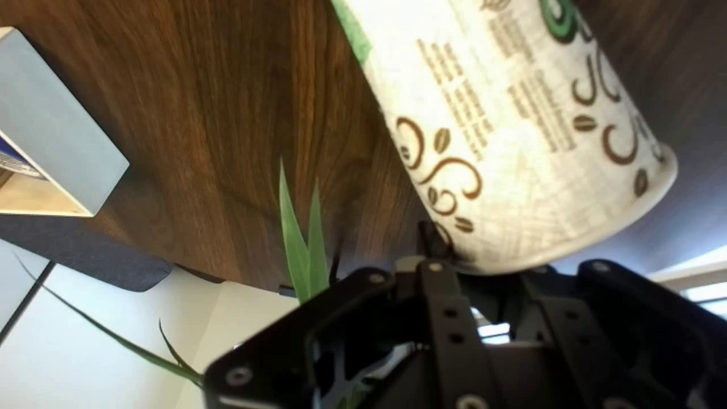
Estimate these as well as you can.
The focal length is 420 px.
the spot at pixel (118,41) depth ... 27.8 cm.
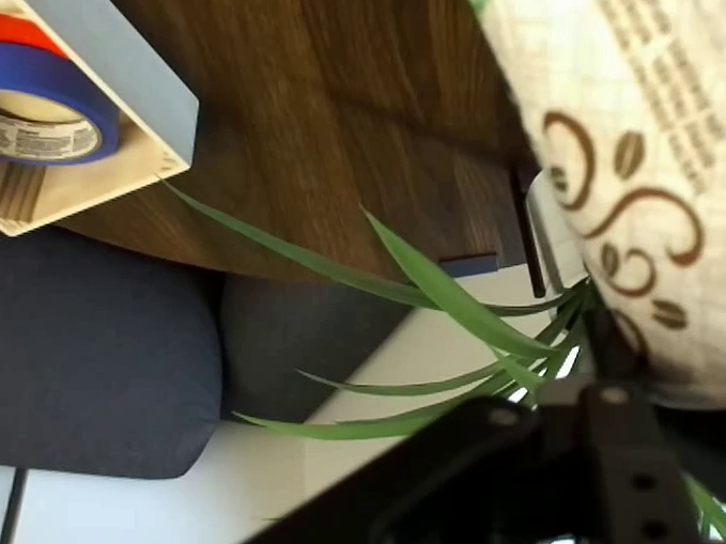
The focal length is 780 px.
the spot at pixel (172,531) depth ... 172.9 cm.
